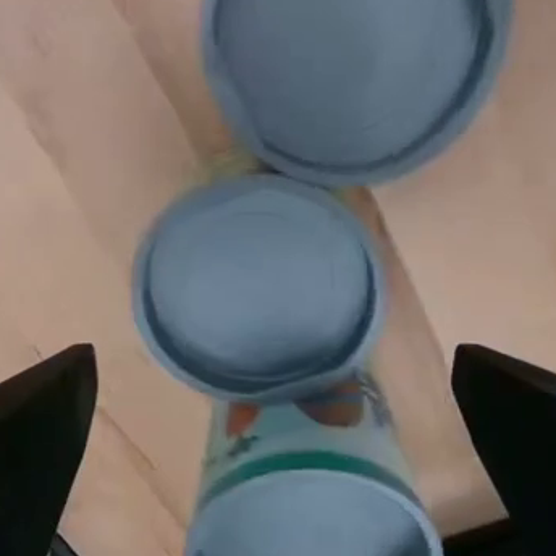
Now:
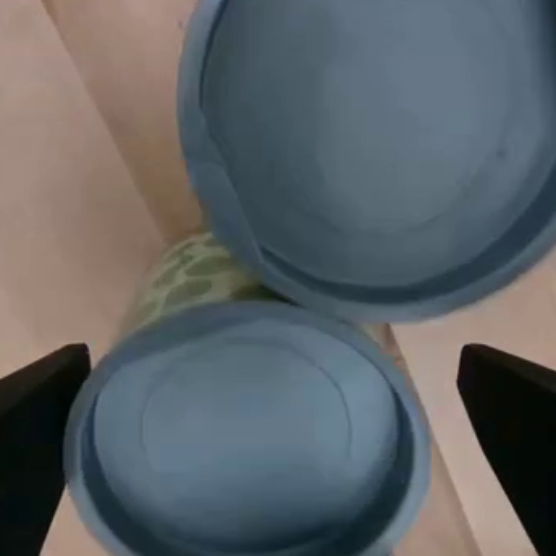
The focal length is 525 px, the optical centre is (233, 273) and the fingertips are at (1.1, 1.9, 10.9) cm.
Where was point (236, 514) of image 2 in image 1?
[252, 345]
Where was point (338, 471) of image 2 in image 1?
[325, 310]
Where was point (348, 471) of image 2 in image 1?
[332, 310]
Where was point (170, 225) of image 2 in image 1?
[203, 149]
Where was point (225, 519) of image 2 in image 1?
[243, 349]
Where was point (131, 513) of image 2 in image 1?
[177, 343]
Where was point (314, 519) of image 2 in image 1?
[307, 348]
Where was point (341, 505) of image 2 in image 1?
[328, 336]
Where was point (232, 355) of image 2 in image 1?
[246, 219]
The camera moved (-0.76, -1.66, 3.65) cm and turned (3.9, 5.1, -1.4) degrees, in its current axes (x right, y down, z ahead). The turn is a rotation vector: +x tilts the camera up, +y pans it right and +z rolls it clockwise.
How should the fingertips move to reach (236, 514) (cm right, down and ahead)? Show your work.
In image 1: (252, 345)
Lens distortion: small
Without the rotation = (252, 345) rotated by (-3.9, -5.1, 1.4) degrees = (203, 382)
Disparity in y = 382 - 514 = -132 px
Pixels from centre = 382 - 273 = 109 px
Depth = (focal length * move down - pixels from centre * move ahead) / disparity = (525 * (-1.66) - 109 * 3.65) / (-132) = (-871.5 - 397.85) / (-132) = -1269.35 / (-132) = 9.6 cm
Right of the camera = (x - centre x) * depth / focal length = (236 - 233) * 9.6 / 525 = 0.1 cm
Down from the camera = (y - centre y) * depth / focal length = (514 - 273) * 9.6 / 525 = 4.4 cm
Offset = (right, down, depth) - fingertips = (0.1, 4.4, 9.6) - (1.1, 1.9, 10.9) = (-1.0, 2.5, -1.3) cm
Is that point where the fingertips would close? no
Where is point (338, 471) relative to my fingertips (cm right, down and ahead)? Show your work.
In image 1: (325, 310)
Lens distortion: small
Without the rotation = (325, 310) rotated by (-3.9, -5.1, 1.4) degrees = (277, 347)
Disparity in y = 347 - 471 = -124 px
Pixels from centre = 347 - 273 = 74 px
Depth = (focal length * move down - pixels from centre * move ahead) / disparity = (525 * (-1.66) - 74 * 3.65) / (-124) = (-871.5 - 270.1) / (-124) = -1141.6 / (-124) = 9.2 cm
Right of the camera = (x - centre x) * depth / focal length = (338 - 233) * 9.2 / 525 = 1.8 cm
Down from the camera = (y - centre y) * depth / focal length = (471 - 273) * 9.2 / 525 = 3.5 cm
Offset = (right, down, depth) - fingertips = (1.8, 3.5, 9.2) - (1.1, 1.9, 10.9) = (0.7, 1.6, -1.7) cm
Is that point where the fingertips would close? yes
